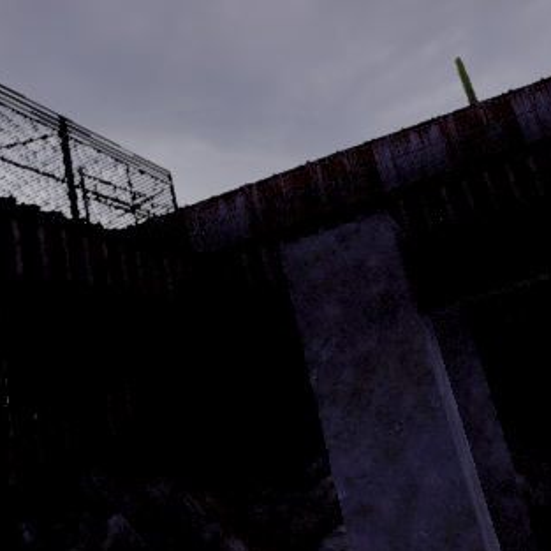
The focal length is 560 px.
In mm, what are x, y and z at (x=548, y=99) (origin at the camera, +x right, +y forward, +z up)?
(7308, 13781, 4679)

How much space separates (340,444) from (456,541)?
2.18ft

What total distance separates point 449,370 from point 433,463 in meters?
5.01

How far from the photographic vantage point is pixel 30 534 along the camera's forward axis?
7.56 metres

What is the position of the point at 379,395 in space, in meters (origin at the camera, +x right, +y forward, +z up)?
(0.52, 2.73, -0.57)

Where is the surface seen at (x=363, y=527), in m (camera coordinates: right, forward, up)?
(0.43, 2.70, -1.16)

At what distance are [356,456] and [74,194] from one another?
33.5ft

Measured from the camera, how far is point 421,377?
2.67 meters

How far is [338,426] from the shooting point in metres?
2.79

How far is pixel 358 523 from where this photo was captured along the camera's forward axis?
8.89ft

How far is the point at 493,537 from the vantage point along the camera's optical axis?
2.88 meters

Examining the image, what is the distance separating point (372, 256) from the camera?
2822 mm

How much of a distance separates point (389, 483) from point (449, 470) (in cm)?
29

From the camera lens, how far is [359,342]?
110 inches

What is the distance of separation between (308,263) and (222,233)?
14.2 meters

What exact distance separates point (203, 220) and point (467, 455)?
48.9 ft

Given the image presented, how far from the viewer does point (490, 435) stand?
7.06 metres

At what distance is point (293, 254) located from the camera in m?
2.99
